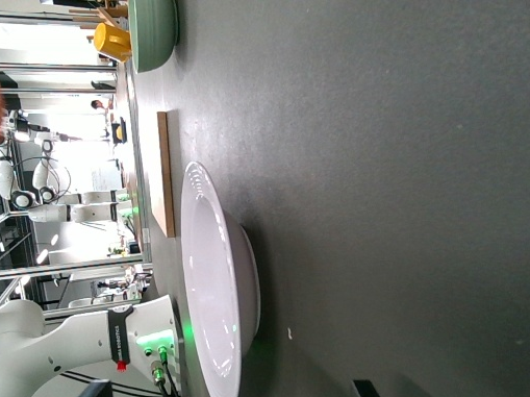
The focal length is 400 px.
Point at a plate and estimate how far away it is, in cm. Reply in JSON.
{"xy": [216, 303], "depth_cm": 41.1}
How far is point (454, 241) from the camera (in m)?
0.130
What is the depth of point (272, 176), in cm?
27.1
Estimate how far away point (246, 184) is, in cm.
32.7
